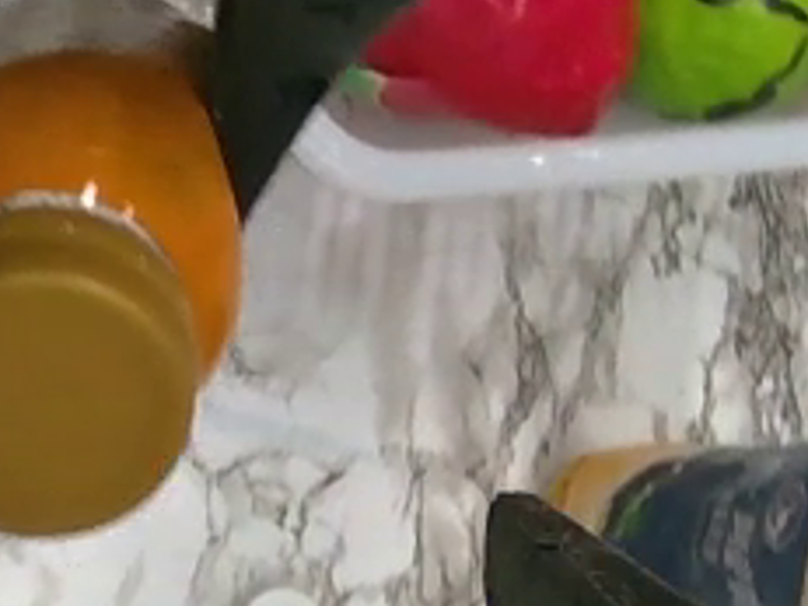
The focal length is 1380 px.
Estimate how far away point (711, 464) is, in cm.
39.2
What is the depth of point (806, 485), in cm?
33.1
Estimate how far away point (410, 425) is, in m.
0.464
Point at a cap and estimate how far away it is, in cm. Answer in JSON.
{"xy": [47, 352], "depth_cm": 16.9}
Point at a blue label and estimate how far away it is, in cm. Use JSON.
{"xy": [722, 520], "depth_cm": 36.4}
